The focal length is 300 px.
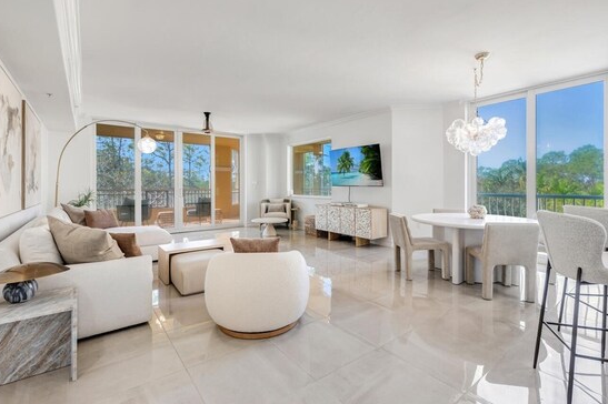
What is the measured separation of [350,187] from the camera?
6414mm

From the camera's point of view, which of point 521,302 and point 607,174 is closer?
point 521,302

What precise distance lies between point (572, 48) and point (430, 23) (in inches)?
69.3

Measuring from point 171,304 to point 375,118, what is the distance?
4736mm

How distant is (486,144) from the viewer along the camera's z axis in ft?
11.4

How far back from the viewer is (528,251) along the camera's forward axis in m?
3.00

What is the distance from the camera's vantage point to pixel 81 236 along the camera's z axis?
2.32 metres

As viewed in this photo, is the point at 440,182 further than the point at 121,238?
Yes

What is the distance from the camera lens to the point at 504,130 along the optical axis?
3.42m

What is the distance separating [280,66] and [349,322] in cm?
291

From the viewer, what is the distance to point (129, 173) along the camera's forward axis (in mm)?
6583

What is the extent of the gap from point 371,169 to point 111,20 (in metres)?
4.45

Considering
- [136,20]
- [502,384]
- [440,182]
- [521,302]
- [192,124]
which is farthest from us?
[192,124]

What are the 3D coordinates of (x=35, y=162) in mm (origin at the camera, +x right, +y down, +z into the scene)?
(-3509, -519, 3893)

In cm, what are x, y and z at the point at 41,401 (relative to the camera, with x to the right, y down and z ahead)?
(-144, 109, 166)

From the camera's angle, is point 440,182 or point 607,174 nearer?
point 607,174

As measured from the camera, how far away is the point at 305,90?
14.6 feet

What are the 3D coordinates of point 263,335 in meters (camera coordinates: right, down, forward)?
(-0.31, 1.02, 2.30)

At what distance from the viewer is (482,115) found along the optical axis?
5097 millimetres

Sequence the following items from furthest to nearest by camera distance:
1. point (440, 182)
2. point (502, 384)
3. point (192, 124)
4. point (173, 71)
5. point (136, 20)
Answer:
1. point (192, 124)
2. point (440, 182)
3. point (173, 71)
4. point (136, 20)
5. point (502, 384)

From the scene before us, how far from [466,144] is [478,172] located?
1.91 meters

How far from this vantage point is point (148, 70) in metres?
3.65

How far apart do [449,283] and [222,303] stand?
8.85 feet
